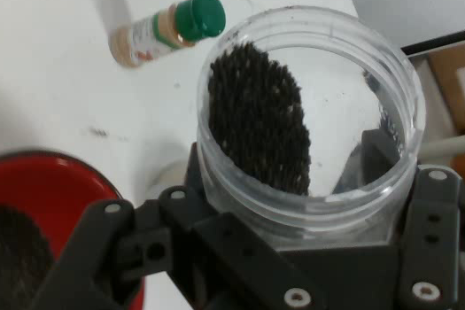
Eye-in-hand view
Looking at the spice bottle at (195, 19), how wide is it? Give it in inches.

1.3

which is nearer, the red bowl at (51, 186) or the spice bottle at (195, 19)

red bowl

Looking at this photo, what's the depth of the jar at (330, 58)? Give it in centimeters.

18.4

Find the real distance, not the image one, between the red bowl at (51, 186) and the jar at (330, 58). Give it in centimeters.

22.0

